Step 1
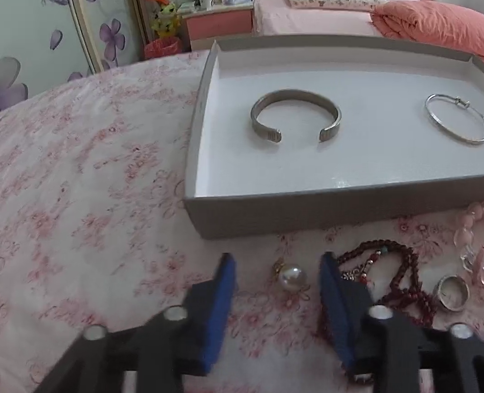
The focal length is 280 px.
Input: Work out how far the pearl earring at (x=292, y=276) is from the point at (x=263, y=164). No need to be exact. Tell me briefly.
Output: I'd say 8 centimeters.
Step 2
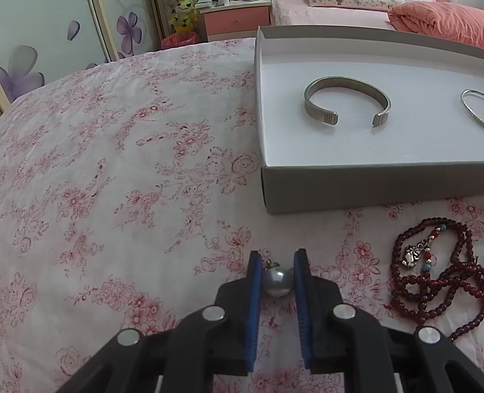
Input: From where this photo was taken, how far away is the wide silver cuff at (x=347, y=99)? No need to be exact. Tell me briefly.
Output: Roughly 20 centimeters from the viewpoint.
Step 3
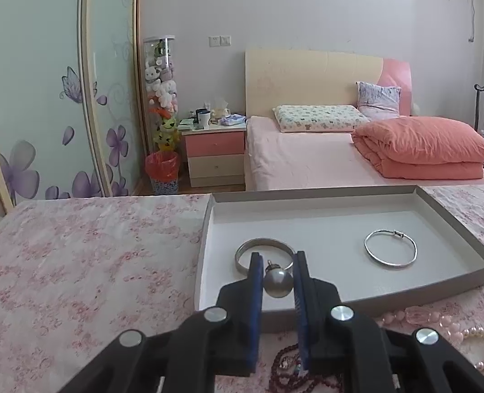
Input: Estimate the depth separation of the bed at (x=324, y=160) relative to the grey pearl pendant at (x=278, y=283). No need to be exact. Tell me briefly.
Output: Around 126 centimeters deeper.
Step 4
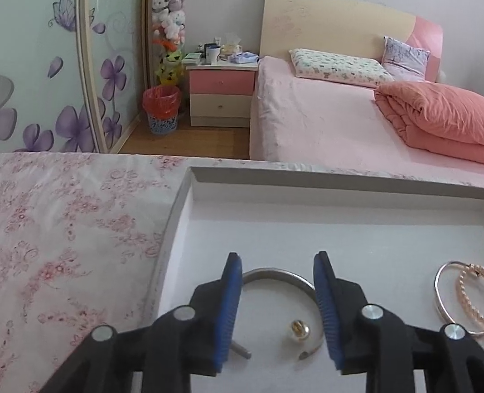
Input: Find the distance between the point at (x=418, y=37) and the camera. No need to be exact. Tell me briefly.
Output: Close to 159 centimeters.
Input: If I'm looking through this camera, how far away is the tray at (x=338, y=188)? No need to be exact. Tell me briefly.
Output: The camera is 22 centimeters from the tray at (x=338, y=188).
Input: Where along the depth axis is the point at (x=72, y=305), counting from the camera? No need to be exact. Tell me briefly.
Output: 15 centimeters from the camera.
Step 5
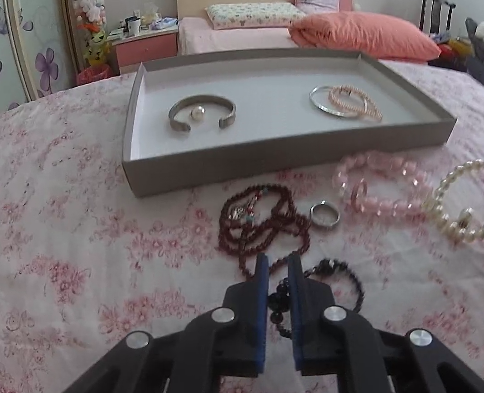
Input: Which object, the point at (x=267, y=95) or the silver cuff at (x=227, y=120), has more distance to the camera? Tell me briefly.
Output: The farther one is the point at (x=267, y=95).
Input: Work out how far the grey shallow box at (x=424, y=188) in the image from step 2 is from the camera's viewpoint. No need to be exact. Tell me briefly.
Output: 12 centimeters, roughly.
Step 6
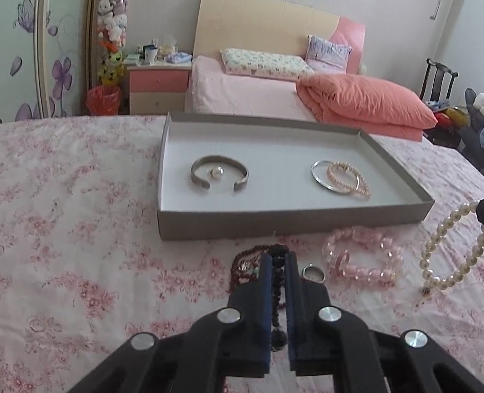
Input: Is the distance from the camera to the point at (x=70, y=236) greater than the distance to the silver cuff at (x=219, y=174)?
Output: no
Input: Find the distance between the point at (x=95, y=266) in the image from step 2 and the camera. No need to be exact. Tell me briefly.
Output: About 14 centimeters.
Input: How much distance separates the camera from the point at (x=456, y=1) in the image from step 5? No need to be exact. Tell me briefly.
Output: 161 centimeters or so.
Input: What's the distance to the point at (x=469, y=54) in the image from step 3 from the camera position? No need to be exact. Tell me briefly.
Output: 189 centimeters.
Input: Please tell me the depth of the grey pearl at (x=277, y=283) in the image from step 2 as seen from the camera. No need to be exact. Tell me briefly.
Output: Somewhere near 11 centimeters.
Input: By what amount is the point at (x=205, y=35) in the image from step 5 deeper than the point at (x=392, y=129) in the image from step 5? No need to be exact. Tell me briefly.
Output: Roughly 124 centimeters.
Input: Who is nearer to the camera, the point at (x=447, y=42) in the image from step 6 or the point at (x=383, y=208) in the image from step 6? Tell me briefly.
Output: The point at (x=383, y=208) in the image from step 6 is nearer the lens.
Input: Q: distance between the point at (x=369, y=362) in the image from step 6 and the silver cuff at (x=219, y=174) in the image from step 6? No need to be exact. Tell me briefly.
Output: I'd say 28 centimeters.
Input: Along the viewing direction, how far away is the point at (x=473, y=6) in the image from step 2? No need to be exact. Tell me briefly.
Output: Somewhere near 139 centimeters.
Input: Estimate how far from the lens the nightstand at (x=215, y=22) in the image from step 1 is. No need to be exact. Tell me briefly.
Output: Close to 157 centimeters.
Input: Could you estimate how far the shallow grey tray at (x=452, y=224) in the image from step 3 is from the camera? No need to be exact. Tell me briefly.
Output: About 30 centimeters.
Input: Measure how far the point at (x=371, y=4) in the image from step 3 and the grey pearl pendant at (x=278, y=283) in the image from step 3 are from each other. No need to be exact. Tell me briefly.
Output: My estimate is 259 centimeters.
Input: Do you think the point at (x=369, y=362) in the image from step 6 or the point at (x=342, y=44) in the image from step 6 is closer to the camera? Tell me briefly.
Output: It's the point at (x=369, y=362) in the image from step 6.
